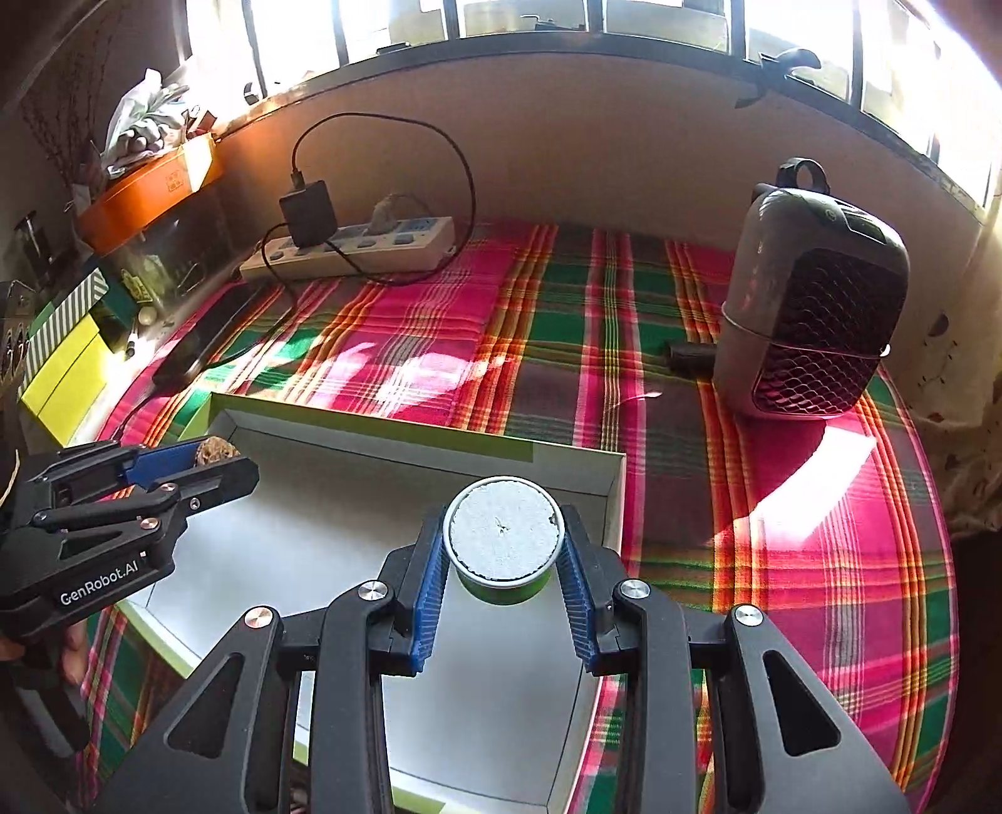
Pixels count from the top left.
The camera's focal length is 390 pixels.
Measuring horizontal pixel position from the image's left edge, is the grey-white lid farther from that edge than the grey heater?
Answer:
no
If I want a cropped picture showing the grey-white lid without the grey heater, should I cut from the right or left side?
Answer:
right
